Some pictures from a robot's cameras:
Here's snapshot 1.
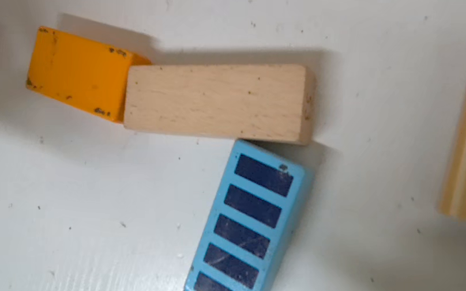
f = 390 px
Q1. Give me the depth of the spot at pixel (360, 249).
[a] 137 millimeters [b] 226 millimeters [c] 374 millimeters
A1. [a] 137 millimeters

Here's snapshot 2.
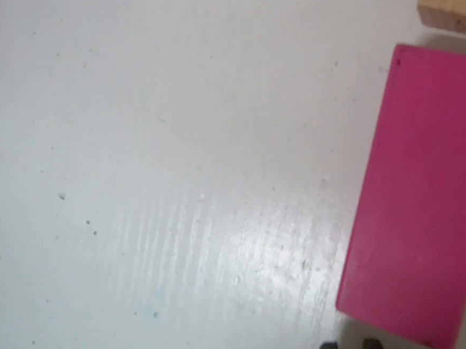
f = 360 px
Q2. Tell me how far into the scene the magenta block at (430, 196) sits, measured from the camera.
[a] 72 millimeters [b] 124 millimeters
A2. [a] 72 millimeters

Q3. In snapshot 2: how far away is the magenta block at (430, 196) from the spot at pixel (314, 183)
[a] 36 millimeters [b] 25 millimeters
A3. [a] 36 millimeters

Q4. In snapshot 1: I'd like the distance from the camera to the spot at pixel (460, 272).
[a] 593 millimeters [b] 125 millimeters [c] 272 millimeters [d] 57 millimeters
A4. [b] 125 millimeters

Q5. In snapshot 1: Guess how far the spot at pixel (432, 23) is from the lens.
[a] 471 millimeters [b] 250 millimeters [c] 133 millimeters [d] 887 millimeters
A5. [c] 133 millimeters

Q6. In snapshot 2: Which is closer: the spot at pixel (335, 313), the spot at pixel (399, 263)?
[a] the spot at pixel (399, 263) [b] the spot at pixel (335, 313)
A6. [a] the spot at pixel (399, 263)

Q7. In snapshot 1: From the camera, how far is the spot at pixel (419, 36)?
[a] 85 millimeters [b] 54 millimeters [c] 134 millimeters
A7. [c] 134 millimeters

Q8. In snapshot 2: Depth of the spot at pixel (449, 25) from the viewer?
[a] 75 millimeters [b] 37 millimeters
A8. [a] 75 millimeters

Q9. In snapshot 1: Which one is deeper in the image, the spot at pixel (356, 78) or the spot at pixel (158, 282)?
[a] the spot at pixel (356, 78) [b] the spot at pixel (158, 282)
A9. [b] the spot at pixel (158, 282)

